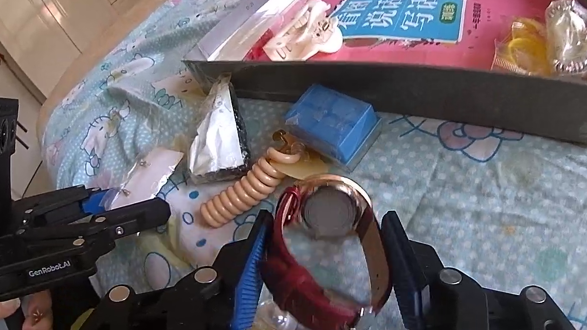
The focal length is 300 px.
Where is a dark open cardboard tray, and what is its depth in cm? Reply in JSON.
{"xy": [428, 93], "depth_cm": 14.2}
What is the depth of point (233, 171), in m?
0.181
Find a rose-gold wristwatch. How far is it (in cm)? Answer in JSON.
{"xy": [330, 248], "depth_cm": 13.7}
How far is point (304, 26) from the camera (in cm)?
20.7
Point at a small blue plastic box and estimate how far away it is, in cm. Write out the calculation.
Pixel: (333, 122)
Edges: (298, 99), (371, 145)
Apparent size = √((371 - 298)² + (145 - 99)²) = 86 px
Actual size ≈ 4.6 cm
Depth = focal length × actual size / apparent size = 300 × 4.6 / 86 = 16.0 cm
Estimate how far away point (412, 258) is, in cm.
8.6
